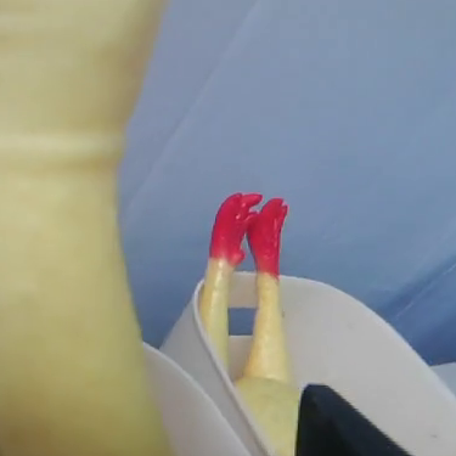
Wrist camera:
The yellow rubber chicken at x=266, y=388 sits 19.9 centimetres from the gripper's fingertips.
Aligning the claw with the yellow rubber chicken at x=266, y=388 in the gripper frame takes 5.3 centimetres right and 9.6 centimetres down.
